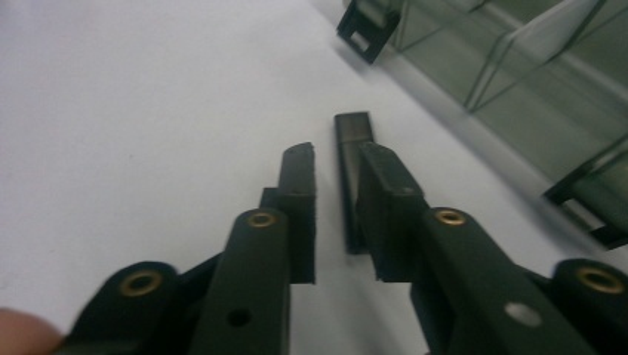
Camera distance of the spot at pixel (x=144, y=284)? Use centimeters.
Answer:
6.1
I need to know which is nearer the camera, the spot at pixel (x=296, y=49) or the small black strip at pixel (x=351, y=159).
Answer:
small black strip at pixel (x=351, y=159)
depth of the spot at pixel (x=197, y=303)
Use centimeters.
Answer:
6.7
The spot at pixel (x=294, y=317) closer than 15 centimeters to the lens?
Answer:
yes
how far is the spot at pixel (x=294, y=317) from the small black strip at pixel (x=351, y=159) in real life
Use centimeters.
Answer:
6.0
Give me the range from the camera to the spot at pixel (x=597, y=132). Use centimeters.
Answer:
9.6
